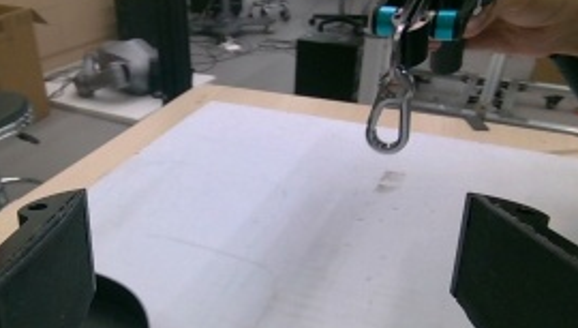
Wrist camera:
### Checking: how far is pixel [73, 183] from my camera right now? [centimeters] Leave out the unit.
51.9

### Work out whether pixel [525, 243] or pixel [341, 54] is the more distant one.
pixel [341, 54]

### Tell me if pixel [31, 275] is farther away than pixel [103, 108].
no

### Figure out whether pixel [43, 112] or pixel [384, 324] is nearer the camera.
pixel [384, 324]

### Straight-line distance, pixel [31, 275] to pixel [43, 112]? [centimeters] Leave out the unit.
241.3

